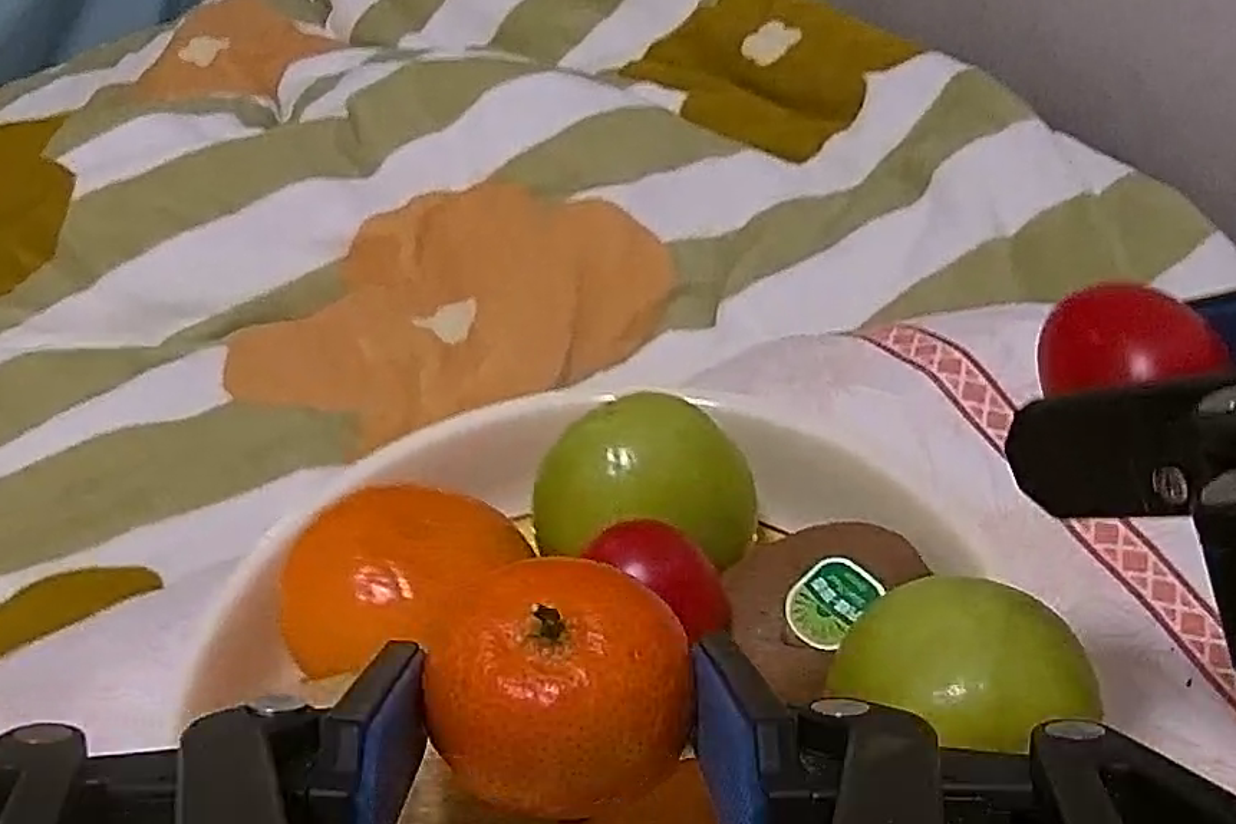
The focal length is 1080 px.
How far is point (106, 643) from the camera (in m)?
0.296
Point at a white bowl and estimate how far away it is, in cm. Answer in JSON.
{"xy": [435, 454], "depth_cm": 28.3}
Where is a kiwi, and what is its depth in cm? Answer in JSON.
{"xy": [817, 597], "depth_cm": 21.8}
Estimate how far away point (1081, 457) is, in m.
0.137
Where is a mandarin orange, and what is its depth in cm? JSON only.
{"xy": [560, 684], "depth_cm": 13.4}
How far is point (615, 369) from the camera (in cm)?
62.0
